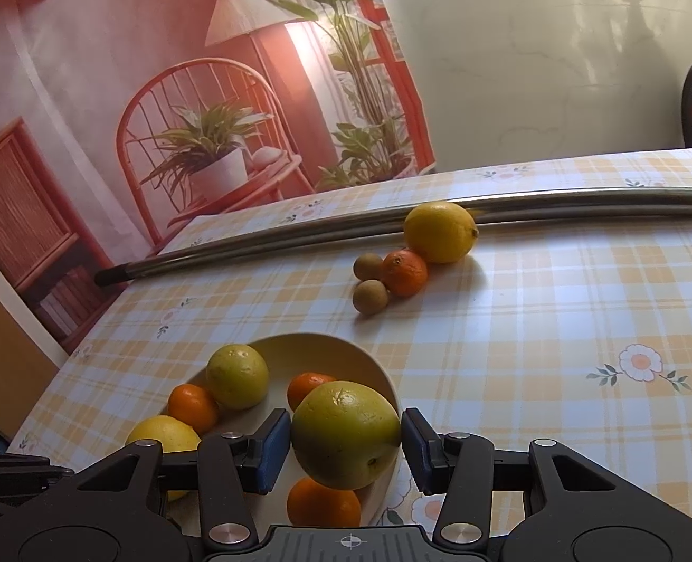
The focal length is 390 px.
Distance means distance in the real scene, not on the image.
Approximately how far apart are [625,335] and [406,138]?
109.4cm

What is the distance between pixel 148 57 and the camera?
0.67m

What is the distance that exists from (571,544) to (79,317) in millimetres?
899

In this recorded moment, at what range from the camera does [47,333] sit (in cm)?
66.4

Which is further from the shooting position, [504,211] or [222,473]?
[504,211]

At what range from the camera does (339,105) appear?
3.339ft

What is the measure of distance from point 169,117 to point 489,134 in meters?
1.08

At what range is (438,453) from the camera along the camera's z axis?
9.3cm

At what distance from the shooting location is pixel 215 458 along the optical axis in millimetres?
80

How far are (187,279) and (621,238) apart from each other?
0.52 m

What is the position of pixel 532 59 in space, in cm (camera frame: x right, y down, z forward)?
(62.8, -78.1, 109.0)

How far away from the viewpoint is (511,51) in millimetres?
1099

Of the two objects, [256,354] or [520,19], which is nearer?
[256,354]

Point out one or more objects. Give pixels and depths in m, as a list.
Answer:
- greenish fruit (346,435): 0.122 m

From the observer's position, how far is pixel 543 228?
1.086 ft

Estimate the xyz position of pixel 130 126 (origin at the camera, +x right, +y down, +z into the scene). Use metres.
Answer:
(-0.449, -0.337, 0.696)

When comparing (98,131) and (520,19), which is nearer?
(98,131)

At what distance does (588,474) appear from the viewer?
0.222 feet
